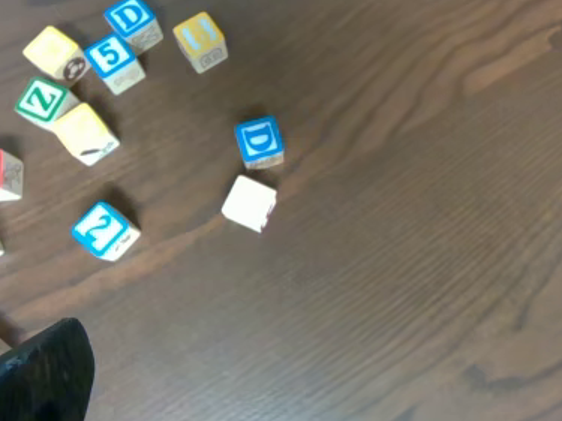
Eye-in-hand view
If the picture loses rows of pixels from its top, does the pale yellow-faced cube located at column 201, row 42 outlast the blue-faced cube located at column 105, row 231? No.
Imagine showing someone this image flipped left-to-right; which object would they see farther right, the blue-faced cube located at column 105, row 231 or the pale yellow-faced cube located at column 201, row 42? The blue-faced cube.
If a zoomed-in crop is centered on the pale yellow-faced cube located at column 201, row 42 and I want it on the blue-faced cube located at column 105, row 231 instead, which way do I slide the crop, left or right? Left.
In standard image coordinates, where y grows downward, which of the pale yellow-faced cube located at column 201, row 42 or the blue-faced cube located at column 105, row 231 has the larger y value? The blue-faced cube.
